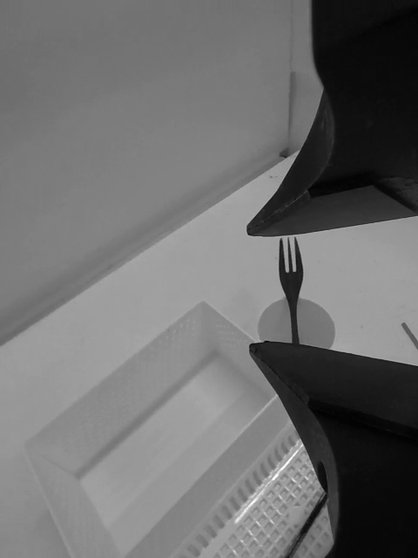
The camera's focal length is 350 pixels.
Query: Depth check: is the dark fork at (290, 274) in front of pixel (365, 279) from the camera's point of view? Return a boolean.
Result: true
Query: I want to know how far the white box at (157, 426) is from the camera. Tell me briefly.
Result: About 363 mm from the camera.
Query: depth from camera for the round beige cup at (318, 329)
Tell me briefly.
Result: 347 mm.
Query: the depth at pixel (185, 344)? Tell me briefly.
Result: 360 mm.
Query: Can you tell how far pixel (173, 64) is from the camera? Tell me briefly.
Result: 464 mm or so.
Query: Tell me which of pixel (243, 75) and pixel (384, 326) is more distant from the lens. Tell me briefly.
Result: Farther: pixel (243, 75)
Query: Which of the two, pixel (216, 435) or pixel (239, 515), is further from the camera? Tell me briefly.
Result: That's pixel (216, 435).
